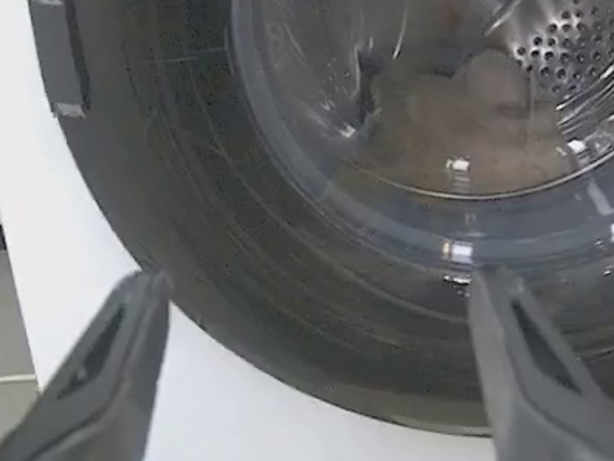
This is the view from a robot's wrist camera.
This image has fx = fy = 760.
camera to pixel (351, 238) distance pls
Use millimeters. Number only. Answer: 469
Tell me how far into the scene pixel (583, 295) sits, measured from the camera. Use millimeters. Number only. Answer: 442
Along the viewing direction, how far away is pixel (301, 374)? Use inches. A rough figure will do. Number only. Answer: 19
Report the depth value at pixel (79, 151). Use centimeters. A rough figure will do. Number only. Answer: 42
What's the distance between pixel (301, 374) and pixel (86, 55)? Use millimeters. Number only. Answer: 225
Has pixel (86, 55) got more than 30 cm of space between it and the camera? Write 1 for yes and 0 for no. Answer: 1
